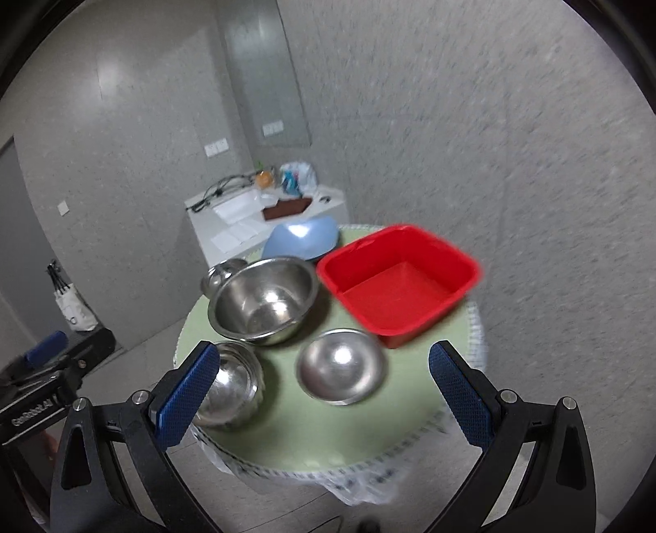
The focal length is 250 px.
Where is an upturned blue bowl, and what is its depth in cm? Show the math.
Pixel: (303, 238)
Edges: (268, 238), (339, 238)
Apparent span = 339 - 268 = 71 px
Actual span ≈ 17.7 cm
Distance from the camera = focal length * actual span / apparent span = 250 * 17.7 / 71 = 62.3 cm
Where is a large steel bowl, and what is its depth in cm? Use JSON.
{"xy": [263, 299], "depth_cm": 49.8}
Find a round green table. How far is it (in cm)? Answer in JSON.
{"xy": [328, 431], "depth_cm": 27.6}
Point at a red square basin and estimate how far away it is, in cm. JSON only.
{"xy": [397, 279], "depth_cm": 47.7}
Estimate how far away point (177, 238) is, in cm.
163.6
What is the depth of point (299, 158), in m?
1.137
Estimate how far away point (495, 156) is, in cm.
41.2
